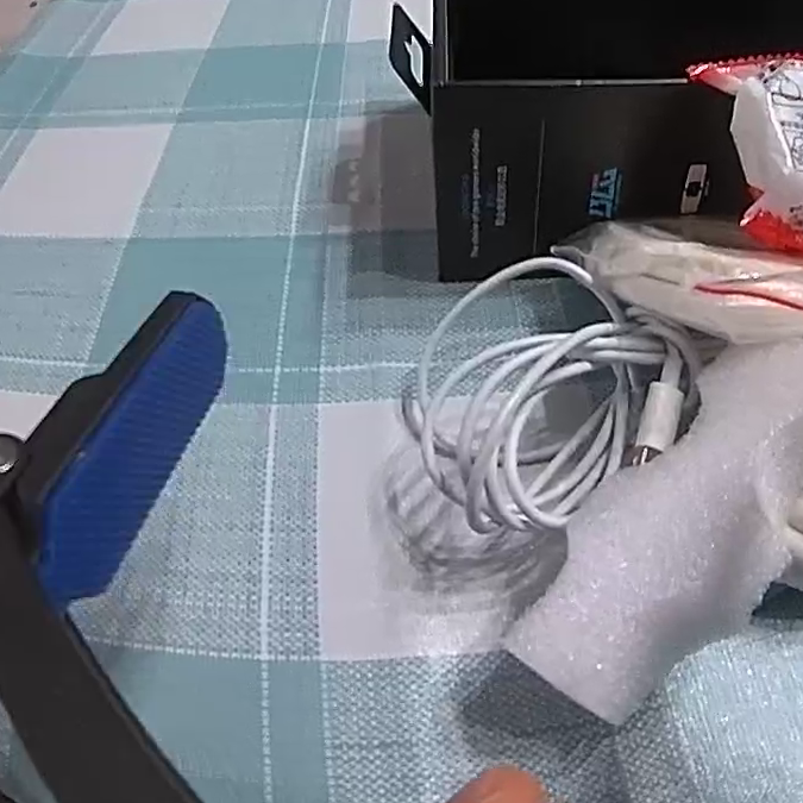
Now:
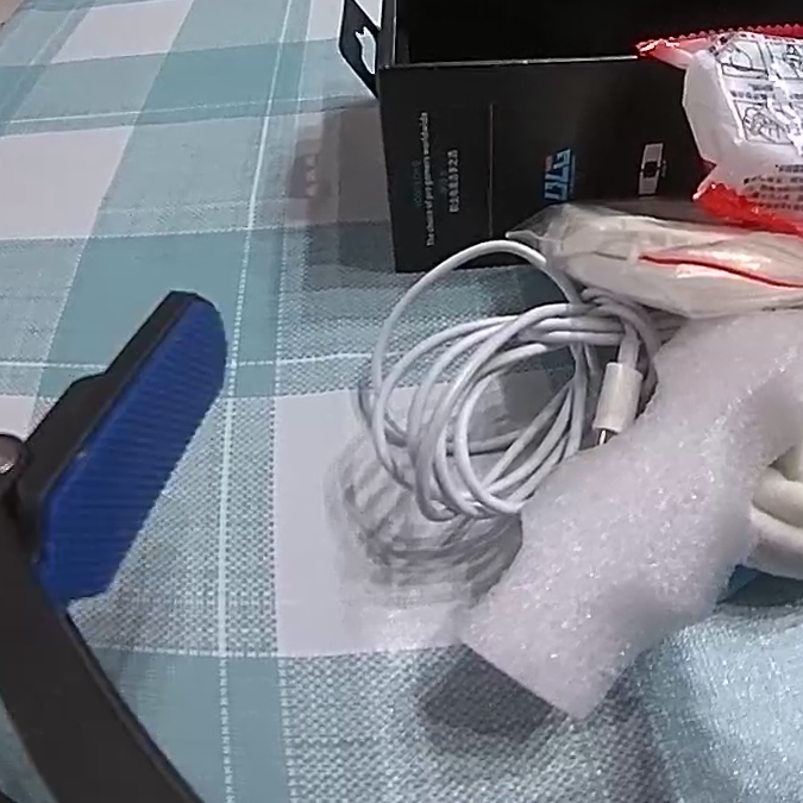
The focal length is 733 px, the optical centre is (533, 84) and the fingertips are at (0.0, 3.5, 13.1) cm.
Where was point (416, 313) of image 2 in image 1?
[460, 324]
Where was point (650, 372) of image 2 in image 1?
[691, 393]
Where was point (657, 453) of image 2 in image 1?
[700, 474]
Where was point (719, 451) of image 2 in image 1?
[760, 474]
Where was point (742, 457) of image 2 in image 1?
[781, 479]
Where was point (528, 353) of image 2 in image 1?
[575, 371]
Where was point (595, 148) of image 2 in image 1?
[641, 168]
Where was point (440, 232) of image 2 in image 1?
[485, 245]
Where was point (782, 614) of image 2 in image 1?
out of view
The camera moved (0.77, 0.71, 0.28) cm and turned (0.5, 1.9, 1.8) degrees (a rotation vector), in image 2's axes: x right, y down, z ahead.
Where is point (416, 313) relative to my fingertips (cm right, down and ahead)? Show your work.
Match in image 1: (460, 324)
Lens distortion: small
With the camera's turn undone = (460, 324) rotated by (-0.5, -1.9, -1.8) degrees = (443, 335)
Parallax in x = 443 − 416 = 27 px
Pixels from centre = 443 − 533 = -90 px
Depth = (focal length × move right − pixels from centre × move ahead) / parallax = (733 × 0.77 − (-90) × 0.28) / 27 = (564.41 − (-25.2)) / 27 = 589.61 / 27 = 21.8 cm
Right of the camera ≈ -3.6 cm
Down from the camera ≈ 7.1 cm
Offset = (right, down, depth) − fingertips = (-3.6, 7.1, 21.8) − (0.0, 3.5, 13.1) = (-3.6, 3.6, 8.7) cm
Would closing now pinch that exact spot? no
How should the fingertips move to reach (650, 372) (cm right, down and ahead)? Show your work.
Match in image 1: (691, 393)
Lens distortion: too large to triangulate
Depth ≈ 16.0 cm
Right of the camera ≈ 2.7 cm
Down from the camera ≈ 6.7 cm
Offset = (right, down, depth) − fingertips = (2.7, 6.7, 16.0) − (0.0, 3.5, 13.1) = (2.7, 3.2, 2.9) cm
Would closing now pinch that exact spot? no
